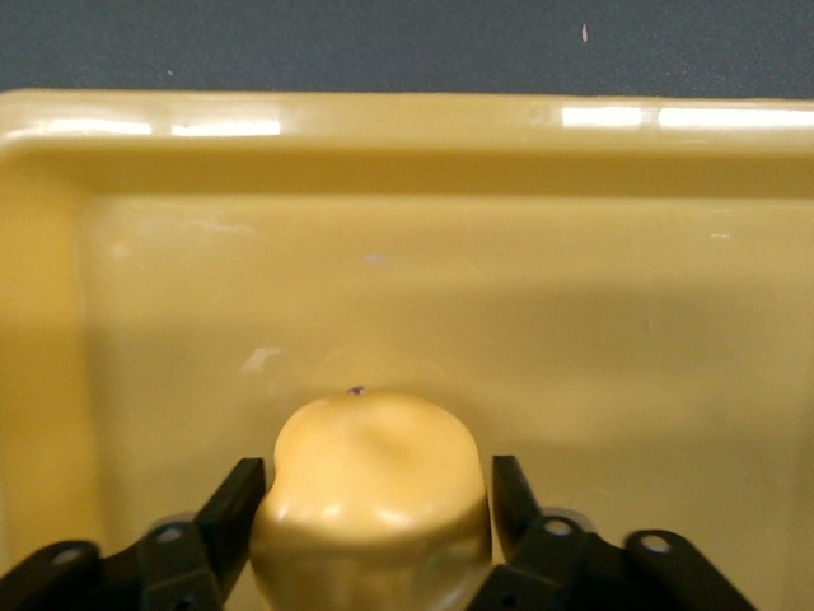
Pointing the fingers straight at the orange-yellow tray at (x=383, y=129) calls for a shift of 0.1 in to the right and 4.5 in up.
From the end effector fingertips to the yellow-tan potato at (x=369, y=484) it is 1.9 in.
The scene depth at the orange-yellow tray at (x=383, y=129) is 5.4 in.
